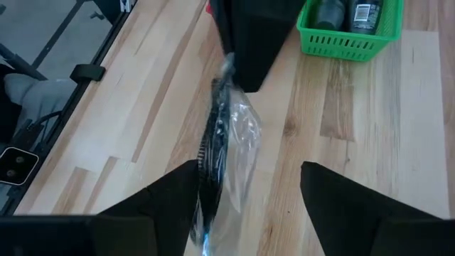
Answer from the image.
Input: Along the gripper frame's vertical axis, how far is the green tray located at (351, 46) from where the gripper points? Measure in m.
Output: It's 0.052 m up.
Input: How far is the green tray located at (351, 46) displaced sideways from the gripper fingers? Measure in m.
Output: Around 0.141 m right.
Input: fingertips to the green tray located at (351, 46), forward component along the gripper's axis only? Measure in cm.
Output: Approx. 20.6 cm.
